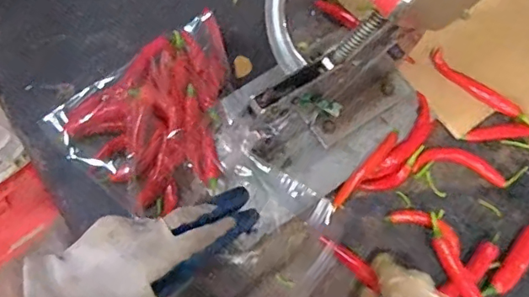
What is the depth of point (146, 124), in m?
0.51
